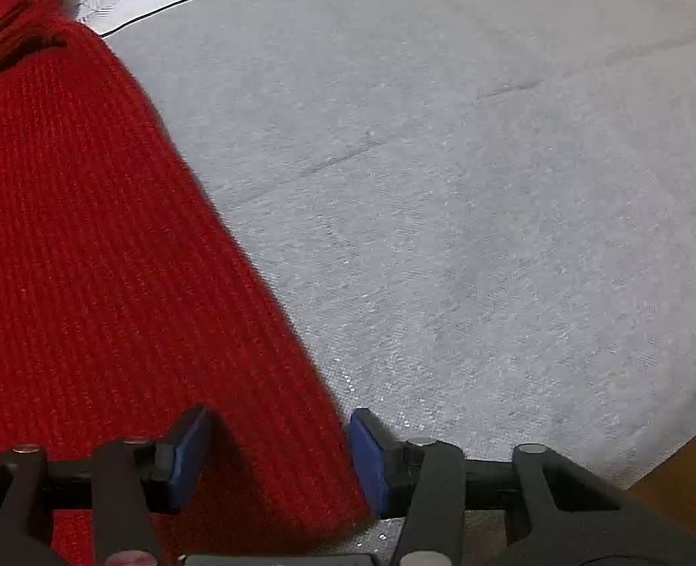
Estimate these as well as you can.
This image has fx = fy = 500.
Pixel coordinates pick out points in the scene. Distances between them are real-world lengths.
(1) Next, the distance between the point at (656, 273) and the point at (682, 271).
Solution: around 17 mm
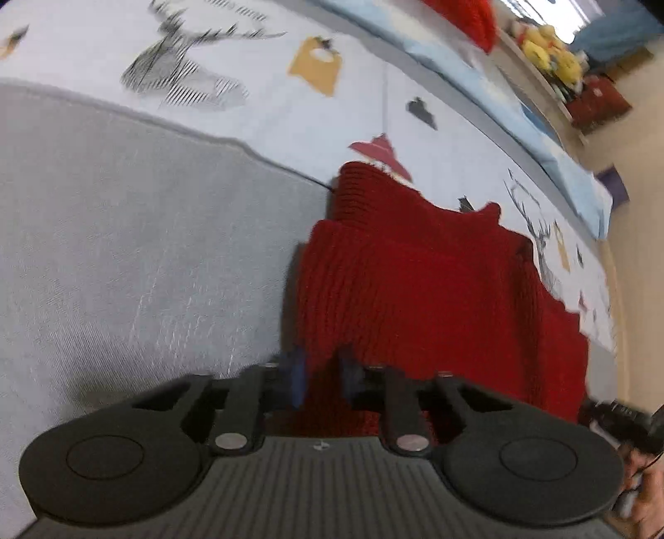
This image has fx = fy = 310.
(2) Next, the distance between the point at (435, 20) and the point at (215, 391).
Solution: around 820 mm
